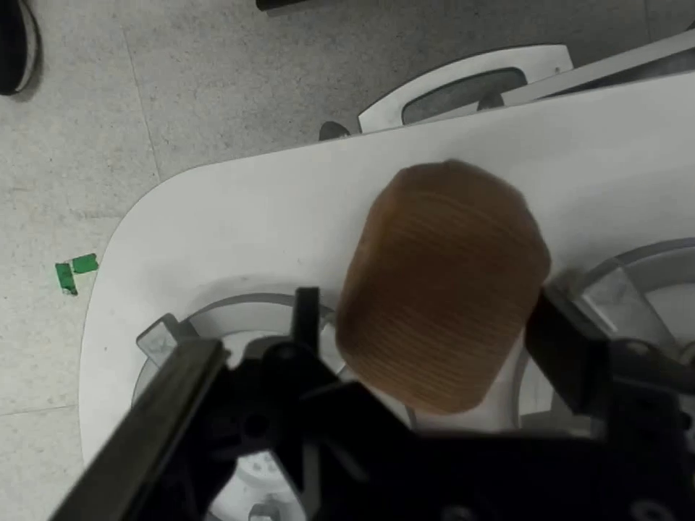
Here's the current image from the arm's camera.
how far away is the spot at (382, 351) from the camera in this shot
140 mm.
how far away is the spot at (155, 364) from the camera in this shot
232 mm.
how far away is the spot at (465, 331) from the camera in this shot
135 mm.
how far away is the spot at (106, 362) from the camera in this shot
253 mm.
how far away is the spot at (115, 362) from the camera in this shot
252 mm.
how far away is the spot at (287, 344) from the camera in this shot
121 mm.
At what distance from the camera does the spot at (142, 335) appear?
216 mm.
Please determine how far apart the spot at (106, 362) and the spot at (115, 362) are.
5 mm.
